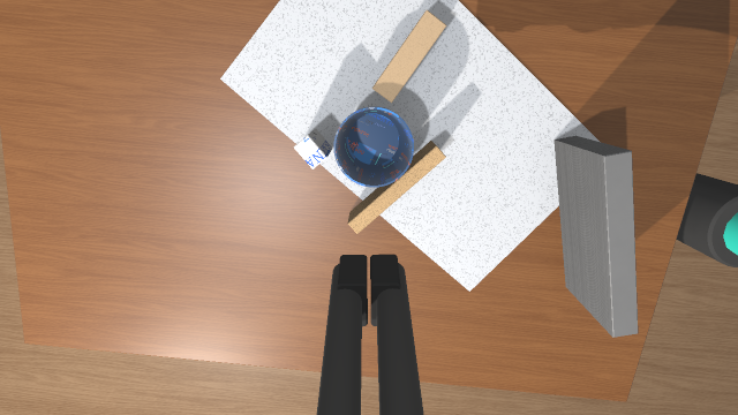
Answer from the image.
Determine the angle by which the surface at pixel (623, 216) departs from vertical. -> 90°
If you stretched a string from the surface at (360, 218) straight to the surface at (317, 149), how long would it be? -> 0.088 m
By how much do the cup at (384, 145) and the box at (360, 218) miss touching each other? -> 0.005 m
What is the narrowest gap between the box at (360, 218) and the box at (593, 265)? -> 0.126 m
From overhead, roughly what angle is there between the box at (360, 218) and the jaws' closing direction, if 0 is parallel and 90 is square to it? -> 42°
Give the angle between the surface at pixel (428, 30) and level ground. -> 0°
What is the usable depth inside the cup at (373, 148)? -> 0.065 m
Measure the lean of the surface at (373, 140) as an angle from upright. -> 90°
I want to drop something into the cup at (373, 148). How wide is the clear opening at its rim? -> 0.074 m
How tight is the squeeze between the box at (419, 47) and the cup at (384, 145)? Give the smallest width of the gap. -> 0.007 m
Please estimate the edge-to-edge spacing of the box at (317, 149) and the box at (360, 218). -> 0.067 m
